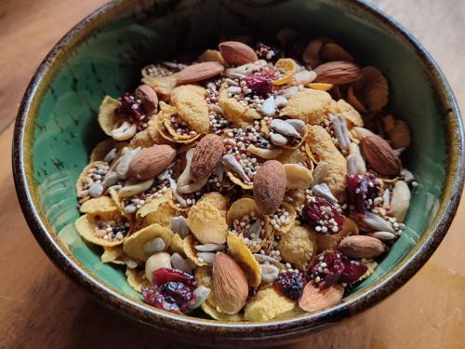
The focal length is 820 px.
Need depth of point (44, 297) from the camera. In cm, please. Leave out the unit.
34.2
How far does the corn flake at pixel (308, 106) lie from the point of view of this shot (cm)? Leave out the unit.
33.3
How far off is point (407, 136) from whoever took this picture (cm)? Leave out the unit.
35.1
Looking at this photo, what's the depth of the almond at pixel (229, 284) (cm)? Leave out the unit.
30.8
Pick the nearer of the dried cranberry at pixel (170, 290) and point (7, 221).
dried cranberry at pixel (170, 290)
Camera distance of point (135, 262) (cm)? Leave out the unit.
32.6
